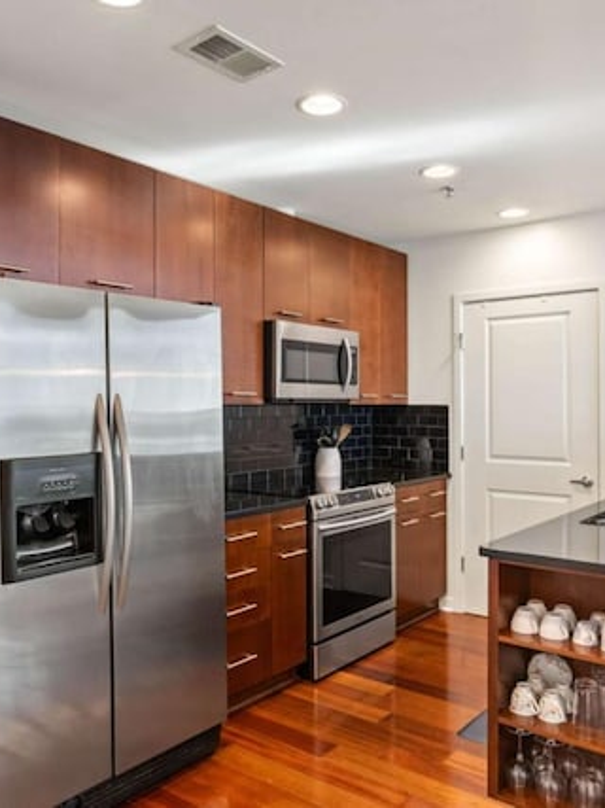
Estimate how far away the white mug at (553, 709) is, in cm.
219.5
